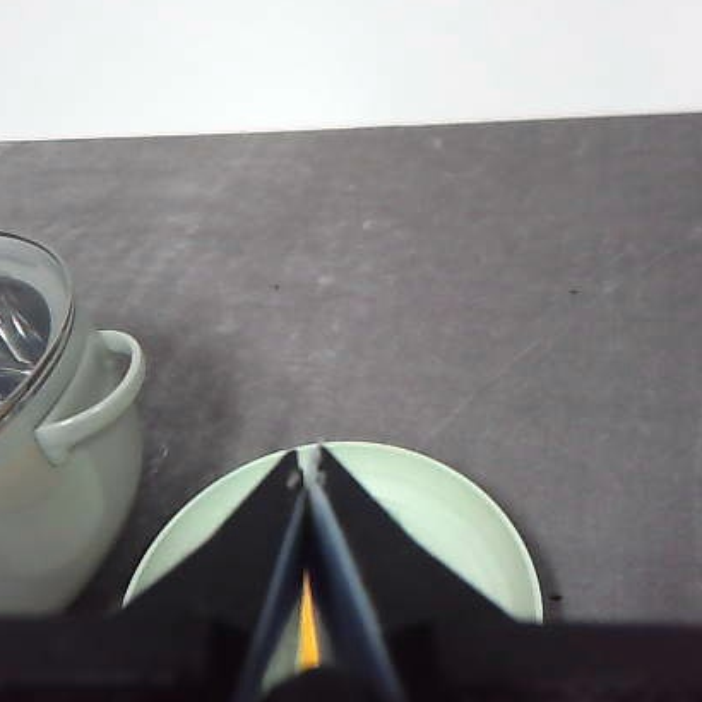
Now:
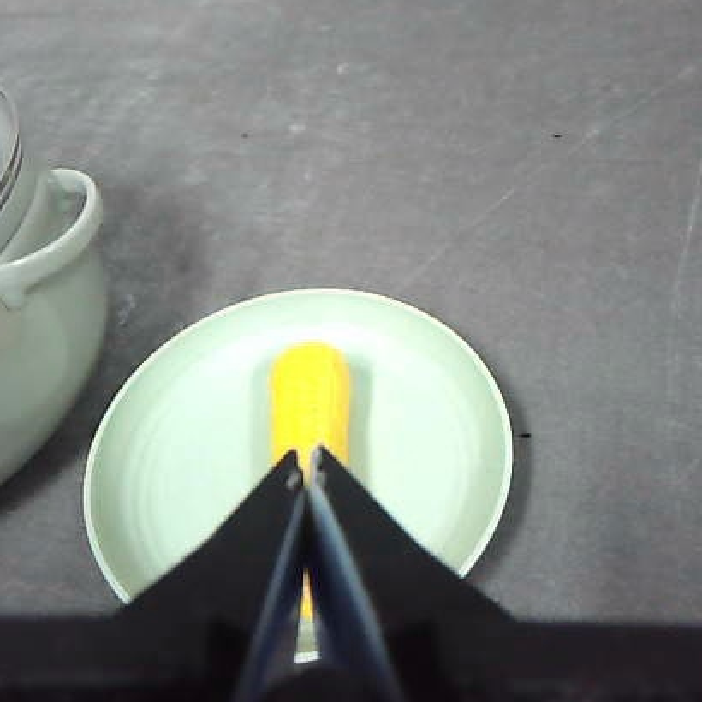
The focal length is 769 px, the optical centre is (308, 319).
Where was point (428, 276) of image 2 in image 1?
[454, 428]
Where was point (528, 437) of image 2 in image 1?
[558, 600]
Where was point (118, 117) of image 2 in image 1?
[158, 268]
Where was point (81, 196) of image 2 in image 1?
[127, 357]
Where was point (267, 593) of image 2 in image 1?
on the gripper
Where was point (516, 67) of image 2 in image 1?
[532, 226]
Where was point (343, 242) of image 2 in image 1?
[370, 392]
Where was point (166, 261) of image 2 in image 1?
[199, 408]
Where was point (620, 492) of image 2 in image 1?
hidden
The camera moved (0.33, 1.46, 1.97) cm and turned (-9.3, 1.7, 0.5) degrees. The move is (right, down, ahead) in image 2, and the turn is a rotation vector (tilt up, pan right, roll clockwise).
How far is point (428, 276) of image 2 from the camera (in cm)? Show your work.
In image 1: (454, 428)
Lens distortion: small
Corrected for the turn = (454, 428) rotated by (9.3, -1.7, -0.5) degrees = (430, 301)
Parallax in y = 301 - 276 = 25 px
Pixels from centre = 301 - 319 = -18 px
Depth = (focal length * move down - pixels from centre * move ahead) / parallax = (769 * 1.46 - (-18) * 1.97) / 25 = (1122.74 - (-35.46)) / 25 = 1158.2 / 25 = 46.3 cm
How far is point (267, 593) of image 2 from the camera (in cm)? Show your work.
In image 1: it moves with the camera, so can't triangulate
Depth by eye ≈ 8.5 cm
